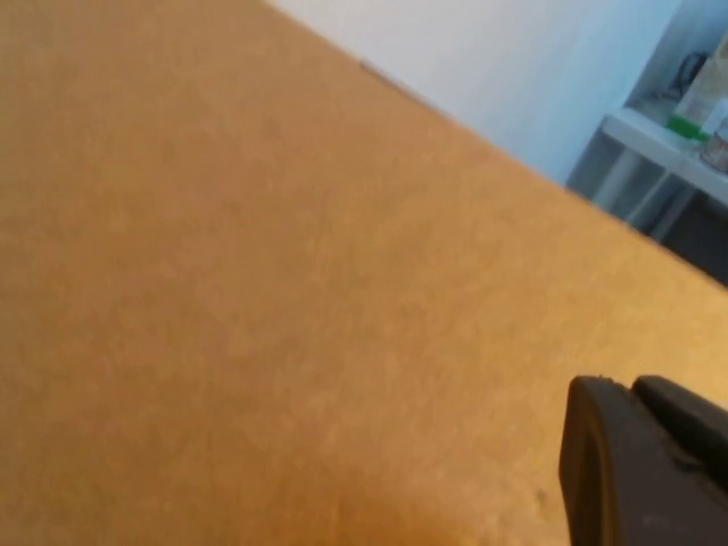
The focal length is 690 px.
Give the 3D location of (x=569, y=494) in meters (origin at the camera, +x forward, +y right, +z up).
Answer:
(0.114, 0.033, -0.035)

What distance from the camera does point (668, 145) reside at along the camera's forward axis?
5.427 feet

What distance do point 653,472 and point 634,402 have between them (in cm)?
2.1

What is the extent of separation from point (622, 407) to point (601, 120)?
5.243 feet

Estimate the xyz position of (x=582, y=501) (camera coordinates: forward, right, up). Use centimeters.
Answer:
(10.6, 3.3, -3.4)

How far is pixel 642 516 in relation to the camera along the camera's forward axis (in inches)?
3.00

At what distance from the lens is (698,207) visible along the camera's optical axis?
1839 mm

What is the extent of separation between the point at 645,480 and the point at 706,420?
2.1cm

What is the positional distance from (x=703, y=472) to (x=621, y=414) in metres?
0.015

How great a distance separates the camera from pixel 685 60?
190.9 cm

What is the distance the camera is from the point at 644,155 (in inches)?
66.19

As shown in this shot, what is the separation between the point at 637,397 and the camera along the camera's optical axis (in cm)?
10.7

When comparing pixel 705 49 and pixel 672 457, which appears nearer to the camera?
pixel 672 457

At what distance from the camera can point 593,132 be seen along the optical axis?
61.77 inches

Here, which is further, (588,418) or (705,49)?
(705,49)

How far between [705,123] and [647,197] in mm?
242

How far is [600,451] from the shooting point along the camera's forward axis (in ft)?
0.313

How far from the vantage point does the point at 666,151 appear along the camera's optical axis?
5.409ft

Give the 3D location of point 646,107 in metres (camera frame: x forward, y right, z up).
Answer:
(1.775, 0.713, 0.438)
